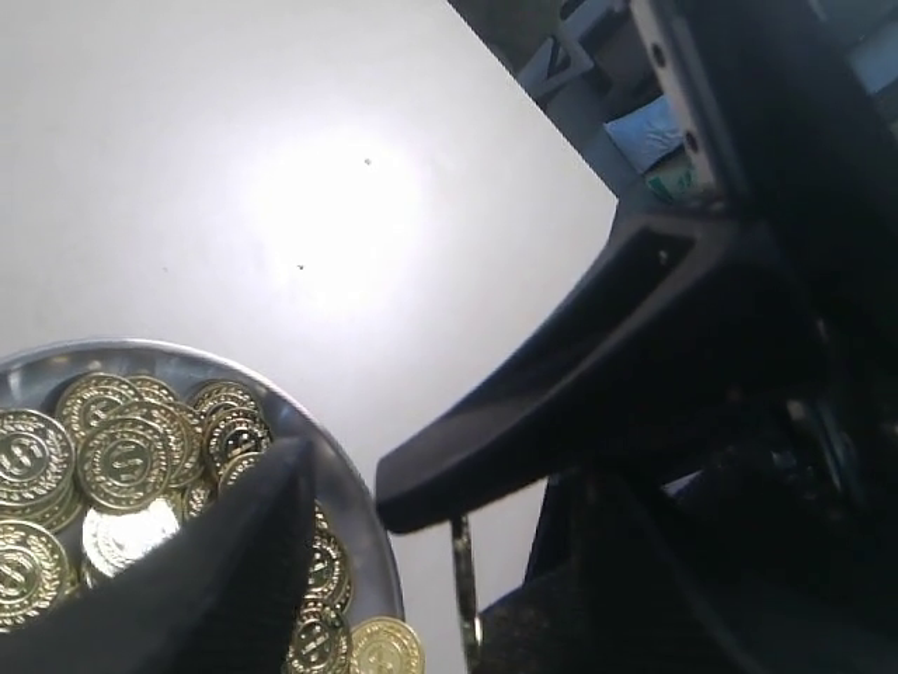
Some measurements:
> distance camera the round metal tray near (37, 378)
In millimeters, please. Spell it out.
Two hundred forty-six millimetres
